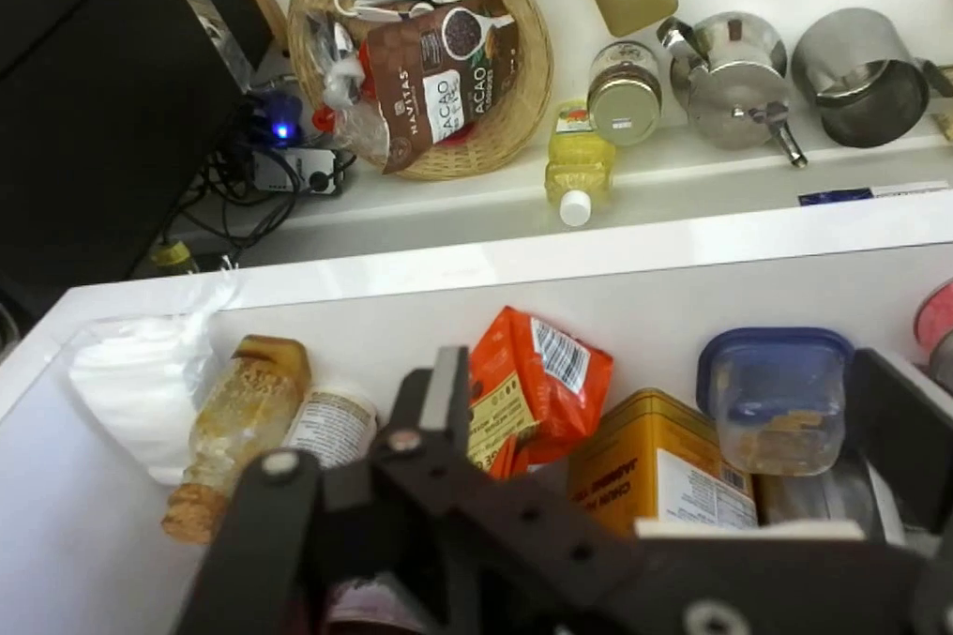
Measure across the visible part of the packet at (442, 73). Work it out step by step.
True span ≈ 11.8 cm
Edge pixels: (424, 15), (460, 128)
Span in the image = √((460 − 424)² + (128 − 15)²) = 119 px
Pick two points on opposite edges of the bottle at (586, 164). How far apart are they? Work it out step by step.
True span ≈ 6.8 cm
Edge pixels: (549, 160), (611, 167)
Span in the image = √((611 − 549)² + (167 − 160)²) = 62 px
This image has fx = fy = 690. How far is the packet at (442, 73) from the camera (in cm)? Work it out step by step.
Depth = focal length × true span / span in the image = 690 × 11.8 / 119 = 68.4 cm
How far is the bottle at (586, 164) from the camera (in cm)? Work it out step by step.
Depth = focal length × true span / span in the image = 690 × 6.8 / 62 = 75.7 cm
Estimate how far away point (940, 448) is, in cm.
12.7
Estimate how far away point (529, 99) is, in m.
0.778
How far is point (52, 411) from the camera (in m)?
0.396
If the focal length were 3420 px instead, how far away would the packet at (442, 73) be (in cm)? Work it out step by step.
Depth = focal length × true span / span in the image = 3420 × 11.8 / 119 = 339.1 cm
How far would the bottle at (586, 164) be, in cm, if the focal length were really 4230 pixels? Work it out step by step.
Depth = focal length × true span / span in the image = 4230 × 6.8 / 62 = 463.9 cm
